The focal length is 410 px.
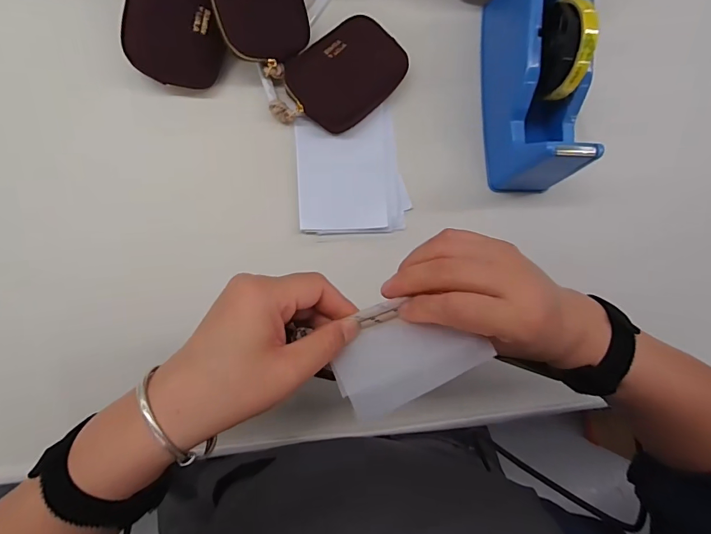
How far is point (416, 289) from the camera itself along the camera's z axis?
243mm

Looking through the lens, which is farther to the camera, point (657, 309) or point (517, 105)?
point (657, 309)

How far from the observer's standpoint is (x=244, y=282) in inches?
8.65

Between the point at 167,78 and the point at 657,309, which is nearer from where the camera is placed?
the point at 167,78

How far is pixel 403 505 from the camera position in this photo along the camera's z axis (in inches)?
10.92

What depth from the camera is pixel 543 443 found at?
492 mm

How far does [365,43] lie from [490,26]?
0.478 feet

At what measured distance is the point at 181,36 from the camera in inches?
14.74

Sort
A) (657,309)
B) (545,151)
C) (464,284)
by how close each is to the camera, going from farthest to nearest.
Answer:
(657,309)
(545,151)
(464,284)

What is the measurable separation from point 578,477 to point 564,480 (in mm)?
16

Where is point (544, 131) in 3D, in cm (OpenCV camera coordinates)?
(19.6, -14.0, 42.3)

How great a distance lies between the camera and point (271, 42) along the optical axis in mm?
379

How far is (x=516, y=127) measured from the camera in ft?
1.30

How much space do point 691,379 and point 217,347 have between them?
0.32 metres

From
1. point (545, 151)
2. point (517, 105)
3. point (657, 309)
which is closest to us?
point (545, 151)

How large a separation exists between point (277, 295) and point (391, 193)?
0.756 ft

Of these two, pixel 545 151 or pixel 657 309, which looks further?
pixel 657 309

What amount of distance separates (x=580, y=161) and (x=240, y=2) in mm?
331

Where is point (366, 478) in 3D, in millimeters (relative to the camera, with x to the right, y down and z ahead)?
(8, 155, 299)

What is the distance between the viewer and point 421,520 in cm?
26.7

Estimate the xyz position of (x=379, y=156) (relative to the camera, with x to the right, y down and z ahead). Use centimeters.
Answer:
(2.4, -11.2, 41.6)

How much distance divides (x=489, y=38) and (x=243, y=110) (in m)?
0.27

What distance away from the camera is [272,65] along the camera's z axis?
1.261ft
